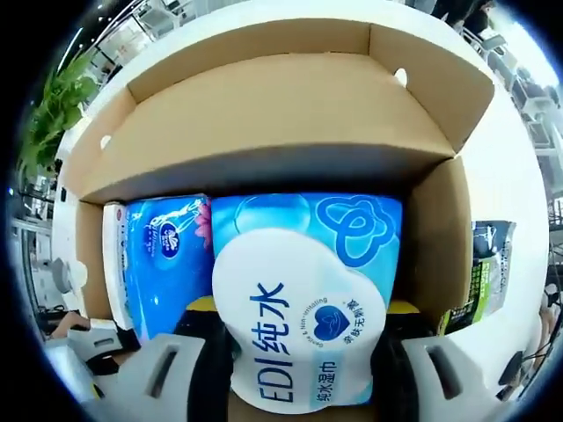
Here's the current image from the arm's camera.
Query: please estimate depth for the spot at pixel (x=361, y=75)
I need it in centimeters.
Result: 9.2 cm
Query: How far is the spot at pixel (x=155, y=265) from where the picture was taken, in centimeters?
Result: 9.5 cm
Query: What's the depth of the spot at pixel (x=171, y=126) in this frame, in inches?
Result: 3.4 in
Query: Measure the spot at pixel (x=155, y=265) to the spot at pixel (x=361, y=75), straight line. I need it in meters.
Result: 0.186 m
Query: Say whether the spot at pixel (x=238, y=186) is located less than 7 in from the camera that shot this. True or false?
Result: True
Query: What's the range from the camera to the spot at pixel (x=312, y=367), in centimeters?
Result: 6.5 cm
